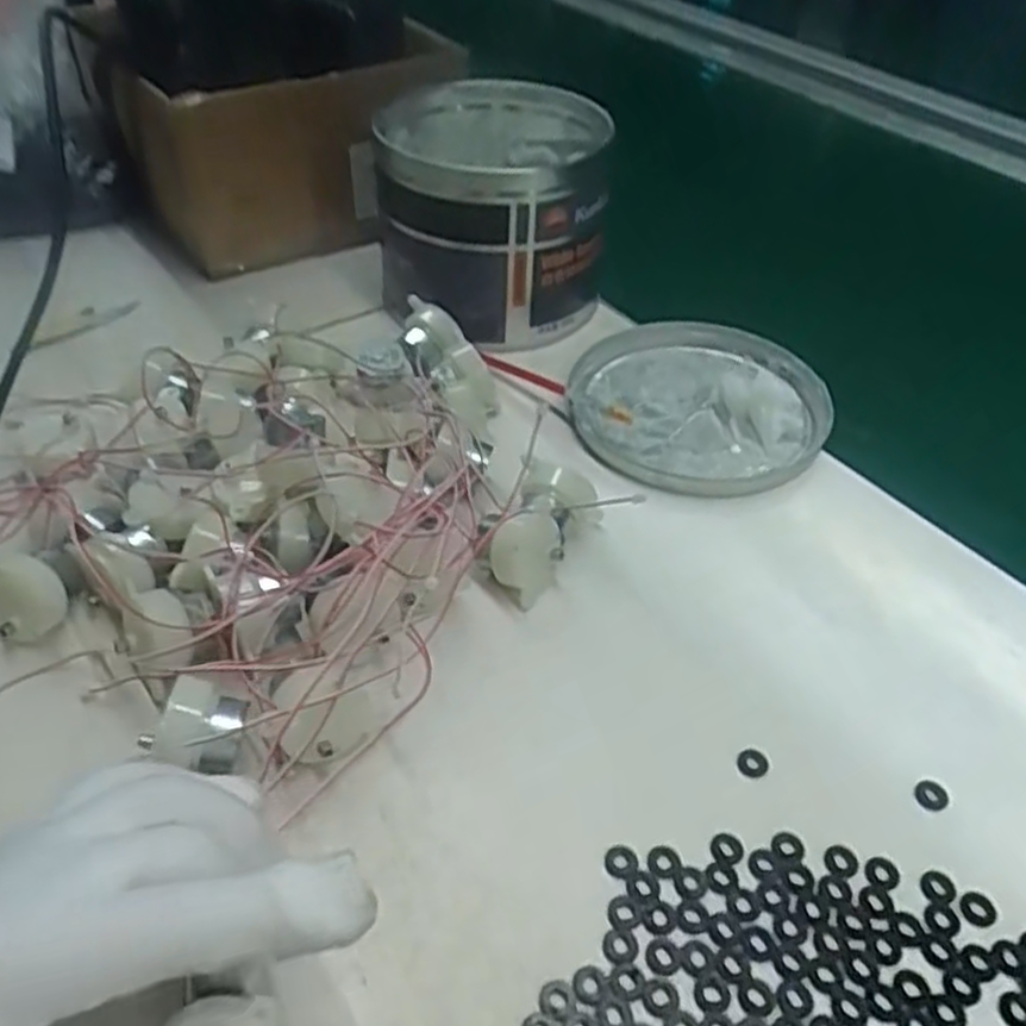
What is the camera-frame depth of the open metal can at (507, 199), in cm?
52.1
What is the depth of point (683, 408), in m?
0.46
